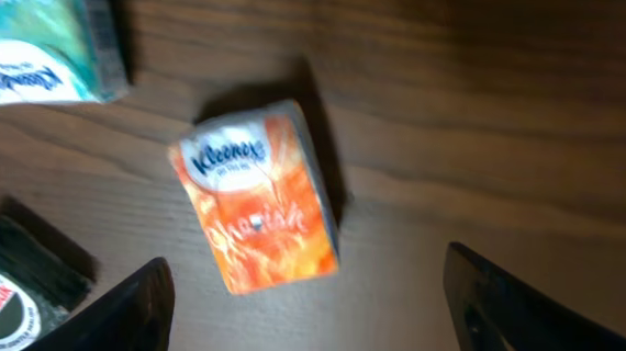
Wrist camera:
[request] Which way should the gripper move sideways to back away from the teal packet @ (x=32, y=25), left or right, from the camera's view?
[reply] Right.
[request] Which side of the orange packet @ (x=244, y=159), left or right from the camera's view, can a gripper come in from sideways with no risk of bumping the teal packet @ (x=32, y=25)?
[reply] Right.
